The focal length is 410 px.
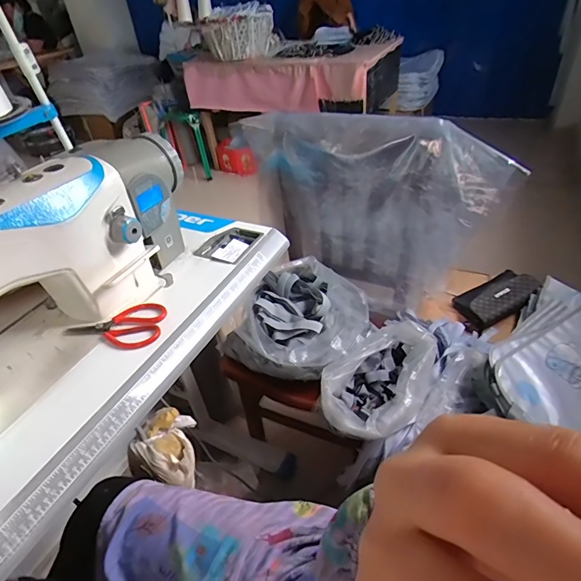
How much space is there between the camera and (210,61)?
241.7 cm

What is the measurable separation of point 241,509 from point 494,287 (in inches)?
34.46

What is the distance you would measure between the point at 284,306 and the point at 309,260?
0.537ft

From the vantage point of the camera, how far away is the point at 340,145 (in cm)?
93.6

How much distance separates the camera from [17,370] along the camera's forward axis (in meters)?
0.60

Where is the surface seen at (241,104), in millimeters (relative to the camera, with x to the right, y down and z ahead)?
(-299, -1141, 2499)

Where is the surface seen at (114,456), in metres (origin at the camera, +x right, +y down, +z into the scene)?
(-0.409, 0.384, 0.944)

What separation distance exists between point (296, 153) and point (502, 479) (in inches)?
38.34

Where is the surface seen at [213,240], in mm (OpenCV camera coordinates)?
(-157, -102, 833)

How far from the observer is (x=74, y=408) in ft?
1.82

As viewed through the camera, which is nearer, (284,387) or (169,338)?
(169,338)

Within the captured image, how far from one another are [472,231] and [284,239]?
41.1cm

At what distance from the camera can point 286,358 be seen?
84.1 centimetres

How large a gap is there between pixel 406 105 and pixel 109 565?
274.4 cm

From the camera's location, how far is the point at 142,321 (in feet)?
2.12

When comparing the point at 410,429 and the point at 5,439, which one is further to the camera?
the point at 410,429

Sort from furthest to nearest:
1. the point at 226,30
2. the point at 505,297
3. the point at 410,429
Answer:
the point at 226,30, the point at 505,297, the point at 410,429

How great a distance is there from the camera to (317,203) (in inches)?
41.22

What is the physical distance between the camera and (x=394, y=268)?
41.26 inches

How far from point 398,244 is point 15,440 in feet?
2.77

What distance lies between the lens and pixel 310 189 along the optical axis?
1026 mm

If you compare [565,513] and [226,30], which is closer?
[565,513]

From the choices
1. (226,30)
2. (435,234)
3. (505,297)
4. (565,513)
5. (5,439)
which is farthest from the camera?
(226,30)
